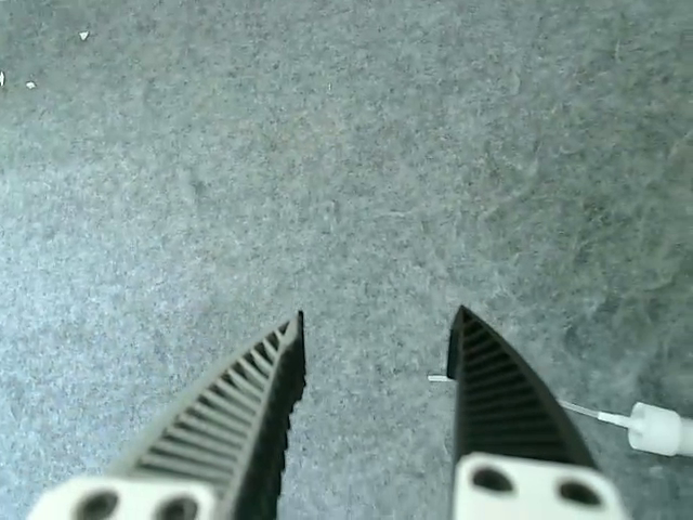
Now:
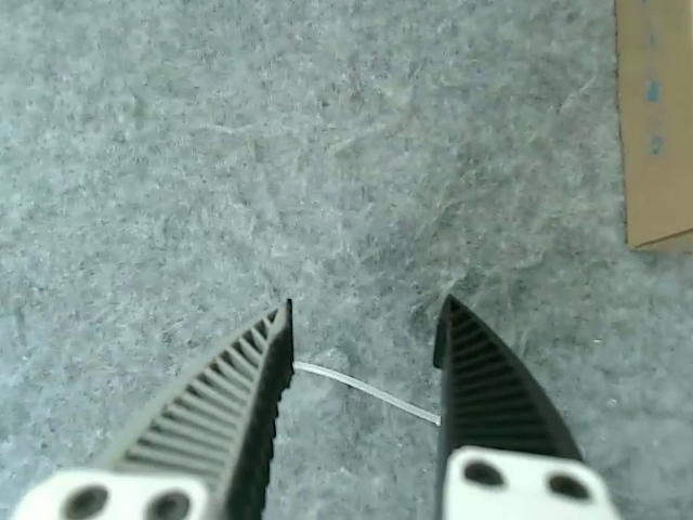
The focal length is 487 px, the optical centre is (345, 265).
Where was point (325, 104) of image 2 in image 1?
[470, 182]
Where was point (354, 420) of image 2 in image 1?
hidden
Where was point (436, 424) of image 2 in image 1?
[599, 420]
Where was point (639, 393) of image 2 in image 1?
out of view
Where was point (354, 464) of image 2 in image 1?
hidden
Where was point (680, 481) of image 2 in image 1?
out of view
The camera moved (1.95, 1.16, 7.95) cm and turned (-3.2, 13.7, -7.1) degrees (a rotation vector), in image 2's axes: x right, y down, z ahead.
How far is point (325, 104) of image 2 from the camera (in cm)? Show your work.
Same point in image 1: (470, 182)
Lens distortion: small
Corrected for the turn = (470, 182) rotated by (3.2, -13.7, 7.1) degrees = (362, 166)
Shift in y = 166 - 104 = 62 px
Pixels from centre = 166 - 265 = -99 px
Depth = (focal length * move down - pixels from centre * move ahead) / shift = (487 * 1.16 - (-99) * 7.95) / 62 = (564.92 - (-787.05)) / 62 = 1351.97 / 62 = 21.8 cm
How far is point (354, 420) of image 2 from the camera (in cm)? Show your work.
Same point in image 1: hidden, so can't triangulate
Depth by eye ~ 20.2 cm
